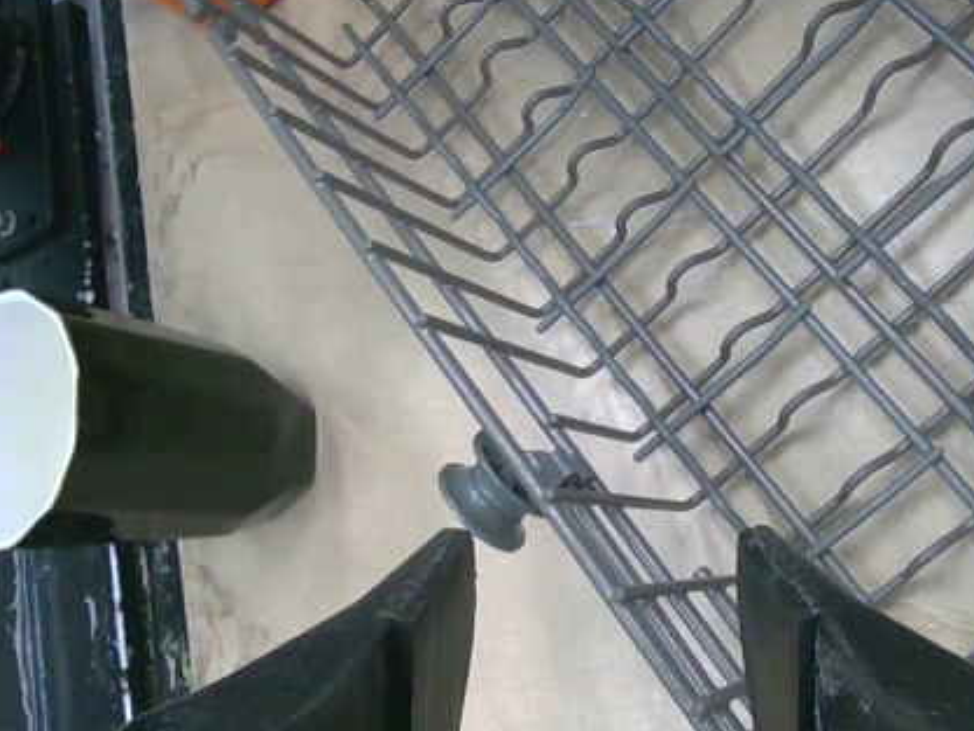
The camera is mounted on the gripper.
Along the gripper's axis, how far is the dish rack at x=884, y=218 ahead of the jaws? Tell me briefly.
That'd be 0.149 meters.
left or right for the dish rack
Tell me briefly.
Going by the photo, right.
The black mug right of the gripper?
no
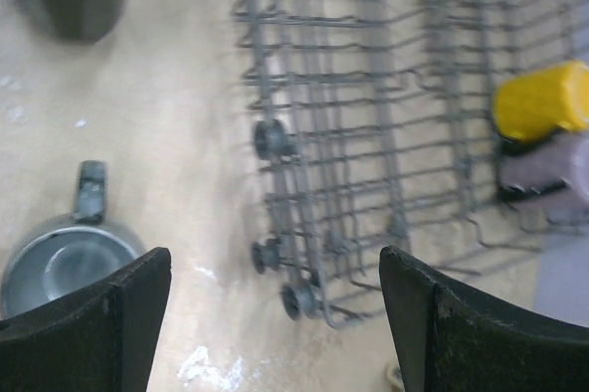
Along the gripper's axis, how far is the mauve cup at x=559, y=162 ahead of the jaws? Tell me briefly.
That'd be 0.243 meters.
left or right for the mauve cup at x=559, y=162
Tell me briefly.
Going by the photo, right.
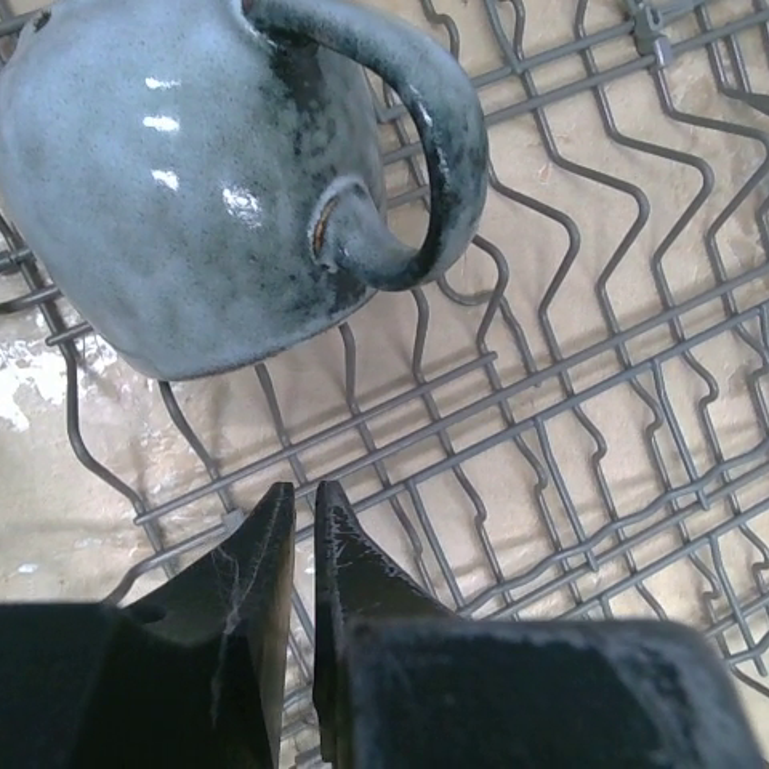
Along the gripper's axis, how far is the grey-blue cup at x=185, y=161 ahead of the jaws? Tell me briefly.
That'd be 0.035 meters.
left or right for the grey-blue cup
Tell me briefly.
Going by the photo, left.
